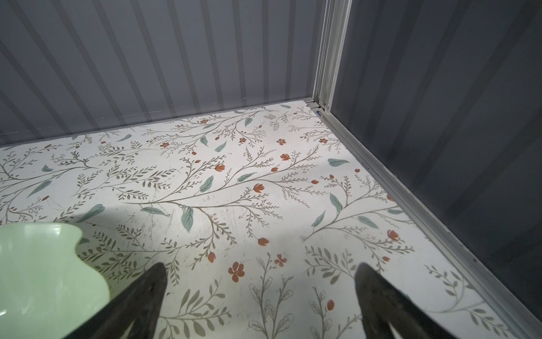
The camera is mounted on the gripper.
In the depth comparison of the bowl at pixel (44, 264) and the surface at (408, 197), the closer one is the bowl at pixel (44, 264).
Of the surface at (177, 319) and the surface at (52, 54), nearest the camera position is the surface at (177, 319).
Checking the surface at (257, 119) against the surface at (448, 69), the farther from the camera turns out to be the surface at (257, 119).
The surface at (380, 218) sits 22.6 centimeters from the camera.
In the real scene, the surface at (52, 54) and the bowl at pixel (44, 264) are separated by 36.8 centimeters, point to point.
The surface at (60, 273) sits 15.5 centimeters from the camera.
